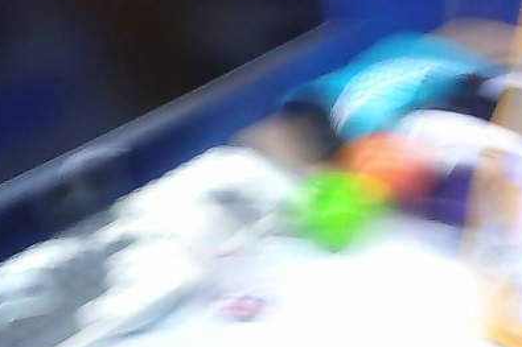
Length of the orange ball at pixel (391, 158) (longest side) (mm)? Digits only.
102
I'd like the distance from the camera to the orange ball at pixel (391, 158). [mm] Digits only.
626
